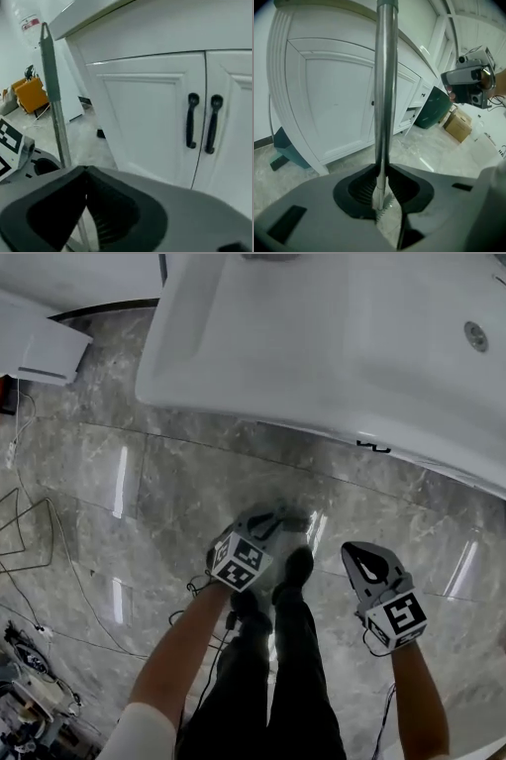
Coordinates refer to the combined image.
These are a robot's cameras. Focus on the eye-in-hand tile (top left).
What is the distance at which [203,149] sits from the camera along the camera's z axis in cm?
28.7

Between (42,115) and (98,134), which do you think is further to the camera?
(42,115)

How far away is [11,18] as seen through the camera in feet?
5.60

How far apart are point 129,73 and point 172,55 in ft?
0.34

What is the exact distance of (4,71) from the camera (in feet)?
8.27

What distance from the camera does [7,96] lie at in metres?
2.30

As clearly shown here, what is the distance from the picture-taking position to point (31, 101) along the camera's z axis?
1580mm

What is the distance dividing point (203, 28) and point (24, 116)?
2.57m

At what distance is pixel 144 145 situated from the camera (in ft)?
1.39

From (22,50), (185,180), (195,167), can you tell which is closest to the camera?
(195,167)

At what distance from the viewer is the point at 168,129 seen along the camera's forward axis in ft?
1.05

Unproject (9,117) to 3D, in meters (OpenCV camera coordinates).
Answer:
(-2.314, -0.090, 2.146)

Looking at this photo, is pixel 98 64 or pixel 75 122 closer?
pixel 98 64

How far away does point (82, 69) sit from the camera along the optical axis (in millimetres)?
371

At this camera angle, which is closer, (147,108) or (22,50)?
(147,108)

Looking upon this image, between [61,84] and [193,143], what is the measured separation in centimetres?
131.1

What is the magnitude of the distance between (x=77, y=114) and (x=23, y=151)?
52.26 inches

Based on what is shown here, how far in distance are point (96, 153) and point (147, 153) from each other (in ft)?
2.10

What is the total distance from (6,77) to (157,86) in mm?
4117

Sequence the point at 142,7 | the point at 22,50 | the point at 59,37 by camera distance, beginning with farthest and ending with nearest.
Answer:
1. the point at 22,50
2. the point at 59,37
3. the point at 142,7

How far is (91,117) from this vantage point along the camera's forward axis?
142.8 centimetres

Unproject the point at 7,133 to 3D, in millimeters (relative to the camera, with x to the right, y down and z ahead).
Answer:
(-187, 21, 172)

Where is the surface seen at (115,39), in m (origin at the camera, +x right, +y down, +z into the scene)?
(-0.013, -0.166, 0.237)
